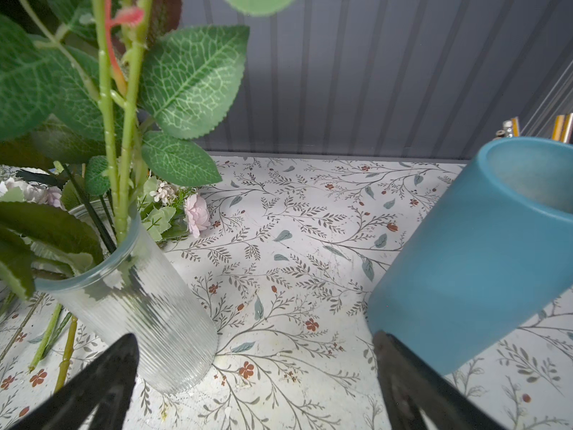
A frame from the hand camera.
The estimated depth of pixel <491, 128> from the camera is 48.7cm.
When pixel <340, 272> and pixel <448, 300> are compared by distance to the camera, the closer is pixel <448, 300>.
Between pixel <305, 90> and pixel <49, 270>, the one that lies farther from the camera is pixel <305, 90>.
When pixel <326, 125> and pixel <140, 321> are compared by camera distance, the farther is pixel <326, 125>.
